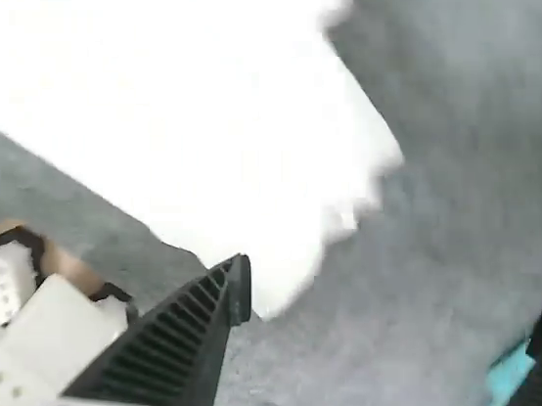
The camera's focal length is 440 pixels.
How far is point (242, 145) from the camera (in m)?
0.20
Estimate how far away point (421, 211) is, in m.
0.20
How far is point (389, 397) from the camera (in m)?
0.26
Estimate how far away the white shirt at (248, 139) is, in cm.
19.7
